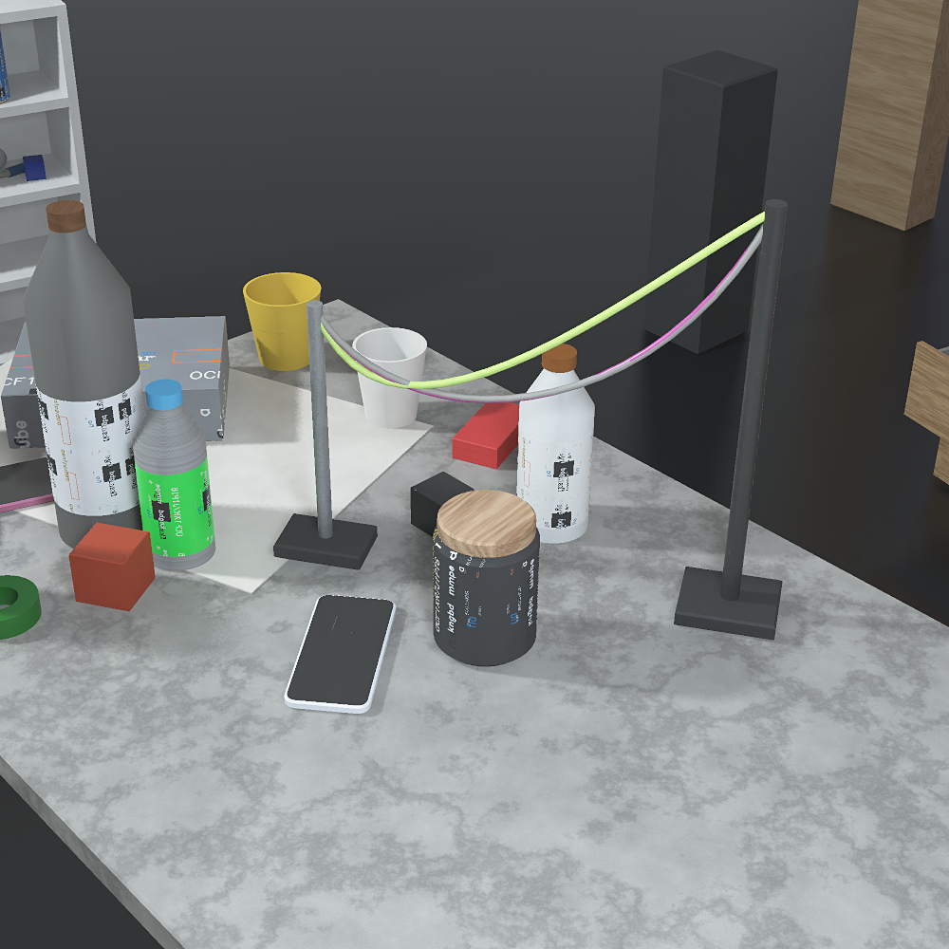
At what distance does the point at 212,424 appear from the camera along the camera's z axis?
1.571 m

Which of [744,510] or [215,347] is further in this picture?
[215,347]

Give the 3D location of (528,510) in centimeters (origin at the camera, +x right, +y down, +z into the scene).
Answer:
(4.3, 2.8, 126.4)

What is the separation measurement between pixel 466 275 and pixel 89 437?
2.288m

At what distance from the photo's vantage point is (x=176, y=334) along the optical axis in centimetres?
164.4

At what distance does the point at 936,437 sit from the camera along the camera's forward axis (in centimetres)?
300.8

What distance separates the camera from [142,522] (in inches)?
54.74

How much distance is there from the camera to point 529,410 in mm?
1385

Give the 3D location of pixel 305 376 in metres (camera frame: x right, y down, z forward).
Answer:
(-0.181, -0.105, 1.699)

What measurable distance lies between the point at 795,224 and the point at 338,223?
3.614 ft

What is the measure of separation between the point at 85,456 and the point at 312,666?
278mm

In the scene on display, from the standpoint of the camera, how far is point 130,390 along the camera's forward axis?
1.357 meters

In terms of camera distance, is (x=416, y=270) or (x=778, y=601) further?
(x=416, y=270)

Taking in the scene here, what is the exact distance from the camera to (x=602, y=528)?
146.2 centimetres

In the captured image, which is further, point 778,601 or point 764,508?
point 764,508

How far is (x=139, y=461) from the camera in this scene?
1.349m

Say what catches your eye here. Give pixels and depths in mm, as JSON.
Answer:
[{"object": "phone", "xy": [341, 655], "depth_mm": 1290}, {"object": "cup", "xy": [281, 318], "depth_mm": 1663}]

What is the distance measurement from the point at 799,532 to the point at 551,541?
1383 mm
